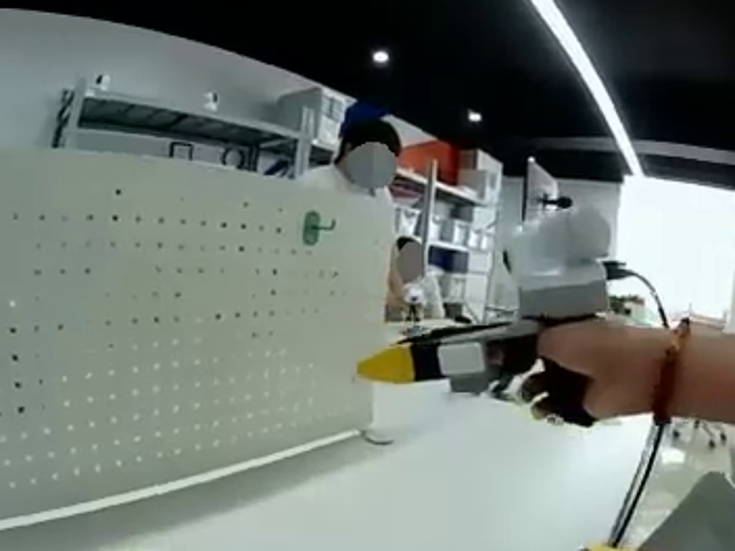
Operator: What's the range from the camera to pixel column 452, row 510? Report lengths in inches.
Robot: Around 18.4 in
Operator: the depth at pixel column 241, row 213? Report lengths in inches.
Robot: Around 19.6 in
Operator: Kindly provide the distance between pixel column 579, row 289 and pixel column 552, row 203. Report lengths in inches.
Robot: Around 88.6 in
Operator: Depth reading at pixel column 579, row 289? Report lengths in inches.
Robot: Around 10.5 in
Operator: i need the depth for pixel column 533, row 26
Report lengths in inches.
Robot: Around 114.7 in
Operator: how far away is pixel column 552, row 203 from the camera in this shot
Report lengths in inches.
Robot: Around 90.3 in
